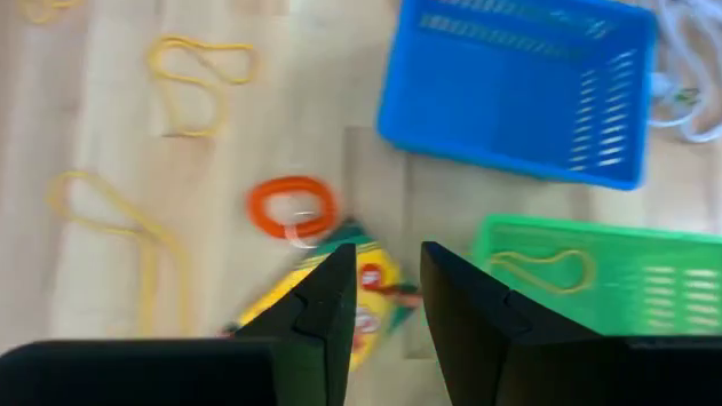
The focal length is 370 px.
Depth of the crayon box at pixel 369,301 from the viewer?
[1] 0.24 meters [2] 0.34 meters [3] 0.17 meters [4] 0.12 meters
1
I need to know if the spot at pixel 256,173 is closer than 0.51 meters to the camera.
[1] Yes [2] No
1
How far does the camera sit from the spot at pixel 227,113?
[1] 0.14 meters [2] 0.26 meters
2
Find the distance between the spot at pixel 309,198 and the camera.
[1] 0.25 meters [2] 0.39 meters
1
Measure how far the crayon box at pixel 369,301 and the spot at pixel 523,56 are from each other.
[1] 1.48 meters [2] 0.40 meters [3] 0.21 meters [4] 0.77 meters
3
depth from camera for the spot at pixel 306,116
[1] 0.96 meters [2] 0.50 meters [3] 1.84 meters [4] 0.26 meters
4
Along the viewing direction, how far away is the spot at pixel 437,133?
[1] 0.06 meters [2] 0.26 meters [3] 0.03 meters [4] 0.12 meters
2
